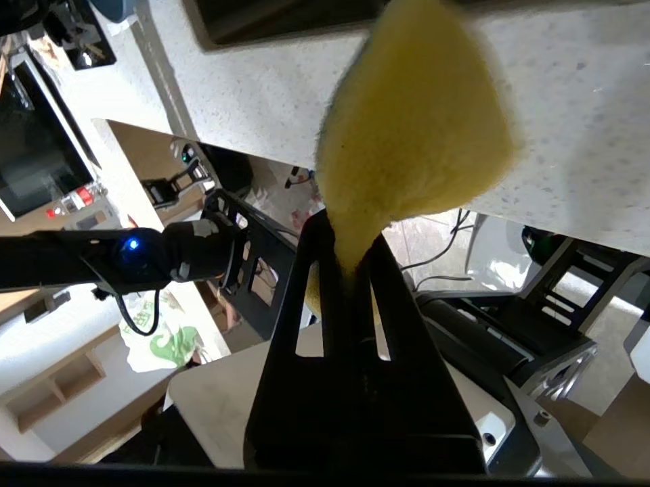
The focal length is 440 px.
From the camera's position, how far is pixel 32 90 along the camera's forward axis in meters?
1.085

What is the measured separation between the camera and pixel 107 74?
679 mm

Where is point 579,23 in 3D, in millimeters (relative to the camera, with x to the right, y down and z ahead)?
(91, -79, 160)

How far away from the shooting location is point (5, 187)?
1152 mm

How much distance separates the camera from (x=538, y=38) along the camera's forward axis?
173 mm

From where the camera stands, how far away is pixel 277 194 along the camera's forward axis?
2.225 meters

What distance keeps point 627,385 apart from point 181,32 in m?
1.134

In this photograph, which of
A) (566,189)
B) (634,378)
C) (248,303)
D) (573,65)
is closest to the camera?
(573,65)

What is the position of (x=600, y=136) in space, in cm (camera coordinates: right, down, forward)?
(10.8, -4.2, 17.6)

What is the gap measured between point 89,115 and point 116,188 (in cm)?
40.5

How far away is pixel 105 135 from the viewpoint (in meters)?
1.110

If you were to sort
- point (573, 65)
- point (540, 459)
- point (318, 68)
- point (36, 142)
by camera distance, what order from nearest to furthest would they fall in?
point (573, 65) → point (318, 68) → point (540, 459) → point (36, 142)

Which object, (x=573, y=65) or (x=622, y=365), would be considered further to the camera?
(x=622, y=365)

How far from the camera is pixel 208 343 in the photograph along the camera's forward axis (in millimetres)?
1573

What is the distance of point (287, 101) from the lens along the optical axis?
0.329m

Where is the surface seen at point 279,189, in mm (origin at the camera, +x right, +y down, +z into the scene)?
(-232, -271, 2210)

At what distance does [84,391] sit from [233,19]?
13.727 ft

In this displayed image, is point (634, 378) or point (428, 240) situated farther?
point (428, 240)

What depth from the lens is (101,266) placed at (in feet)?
1.602

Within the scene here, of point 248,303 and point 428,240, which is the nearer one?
point 248,303

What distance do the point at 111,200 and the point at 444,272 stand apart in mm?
1127

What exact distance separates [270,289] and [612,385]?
3.123 feet

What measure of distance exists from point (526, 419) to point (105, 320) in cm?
303.3
